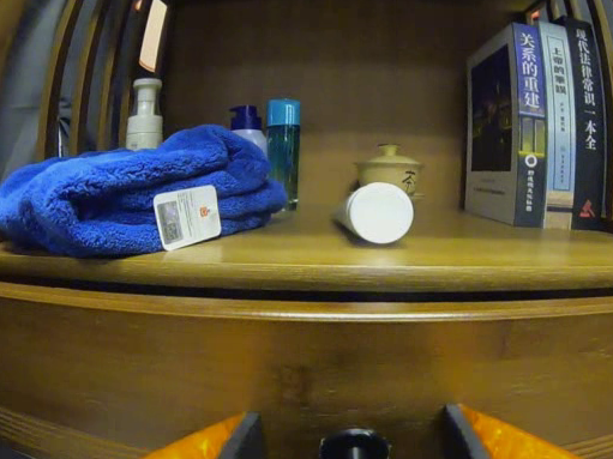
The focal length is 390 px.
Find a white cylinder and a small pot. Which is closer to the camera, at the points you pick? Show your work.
White cylinder: pixel (372, 213), depth ≈ 23.5 cm
Small pot: pixel (389, 168), depth ≈ 44.0 cm
Depths: 23.5 < 44.0
Closer to the camera: white cylinder
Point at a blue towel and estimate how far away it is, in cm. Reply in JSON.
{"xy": [74, 201], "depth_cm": 15.9}
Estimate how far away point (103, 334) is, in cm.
14.1
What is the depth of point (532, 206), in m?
0.36
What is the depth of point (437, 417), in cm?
15.2
